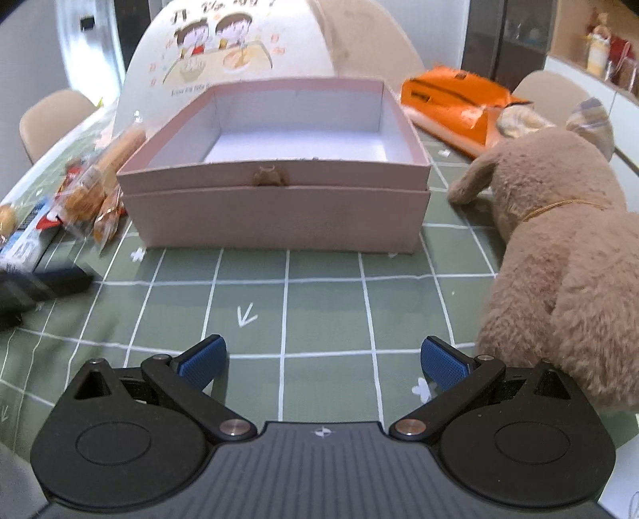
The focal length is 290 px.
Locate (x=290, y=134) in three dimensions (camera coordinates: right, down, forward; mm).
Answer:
(-36, -153, 312)

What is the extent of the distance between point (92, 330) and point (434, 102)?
41.0 cm

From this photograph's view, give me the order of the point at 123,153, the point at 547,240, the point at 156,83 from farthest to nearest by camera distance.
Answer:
the point at 156,83 → the point at 123,153 → the point at 547,240

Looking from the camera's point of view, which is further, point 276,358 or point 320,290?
point 320,290

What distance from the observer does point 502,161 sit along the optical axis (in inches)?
6.53

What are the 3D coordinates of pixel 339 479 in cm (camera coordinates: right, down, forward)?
(0.3, 3.6, 4.2)

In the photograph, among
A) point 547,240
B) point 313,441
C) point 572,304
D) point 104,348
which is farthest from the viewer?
point 104,348

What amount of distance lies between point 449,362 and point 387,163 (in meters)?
0.10

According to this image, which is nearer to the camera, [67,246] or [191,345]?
[191,345]

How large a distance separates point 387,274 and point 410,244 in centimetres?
2.6

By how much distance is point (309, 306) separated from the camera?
0.555 ft

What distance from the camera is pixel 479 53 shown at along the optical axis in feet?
3.99

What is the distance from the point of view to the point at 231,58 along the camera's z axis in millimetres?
321

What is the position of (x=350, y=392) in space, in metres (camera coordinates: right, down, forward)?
(0.014, 0.060, 0.136)

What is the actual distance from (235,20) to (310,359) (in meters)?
0.45

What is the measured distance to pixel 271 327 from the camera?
0.526ft

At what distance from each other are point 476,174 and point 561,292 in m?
0.14

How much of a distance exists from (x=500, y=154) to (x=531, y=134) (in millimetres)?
32

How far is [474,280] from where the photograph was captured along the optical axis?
7.12 inches

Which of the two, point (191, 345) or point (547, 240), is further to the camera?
point (191, 345)

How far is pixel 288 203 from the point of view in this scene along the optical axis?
169mm

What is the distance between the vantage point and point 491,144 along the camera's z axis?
24.7 centimetres

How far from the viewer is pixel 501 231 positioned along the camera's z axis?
183 mm
